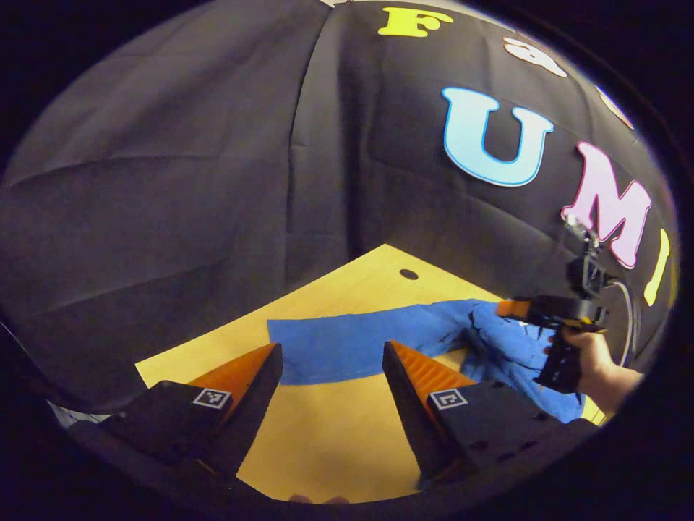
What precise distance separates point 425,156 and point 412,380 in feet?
1.944

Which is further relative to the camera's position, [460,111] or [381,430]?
[460,111]

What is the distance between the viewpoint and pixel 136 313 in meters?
0.410

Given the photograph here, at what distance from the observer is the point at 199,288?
1.827 feet

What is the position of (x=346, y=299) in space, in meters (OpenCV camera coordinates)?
(0.000, 0.079, 0.401)

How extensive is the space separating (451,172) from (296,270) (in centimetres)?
60.2

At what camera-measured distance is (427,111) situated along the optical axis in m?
0.459

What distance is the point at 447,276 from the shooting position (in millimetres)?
605

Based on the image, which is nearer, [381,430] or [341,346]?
[381,430]

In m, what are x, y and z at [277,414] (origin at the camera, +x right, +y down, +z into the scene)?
(-0.067, 0.179, 0.178)

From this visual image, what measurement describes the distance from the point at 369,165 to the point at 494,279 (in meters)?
0.511

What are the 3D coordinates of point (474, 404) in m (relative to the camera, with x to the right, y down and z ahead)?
(0.052, 0.064, 0.064)

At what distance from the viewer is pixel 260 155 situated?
539 millimetres

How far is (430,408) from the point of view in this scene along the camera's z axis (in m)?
0.071

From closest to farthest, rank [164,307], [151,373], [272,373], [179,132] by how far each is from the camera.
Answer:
[272,373], [151,373], [179,132], [164,307]

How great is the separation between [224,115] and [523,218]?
802mm

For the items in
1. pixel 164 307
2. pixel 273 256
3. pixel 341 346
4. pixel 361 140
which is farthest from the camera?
pixel 273 256

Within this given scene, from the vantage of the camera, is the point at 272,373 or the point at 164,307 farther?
the point at 164,307

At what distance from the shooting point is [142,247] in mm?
392

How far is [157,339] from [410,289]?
0.736 m

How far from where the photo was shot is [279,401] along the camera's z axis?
0.638 feet

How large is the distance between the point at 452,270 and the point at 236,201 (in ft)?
2.105

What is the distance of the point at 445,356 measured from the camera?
1.035 ft
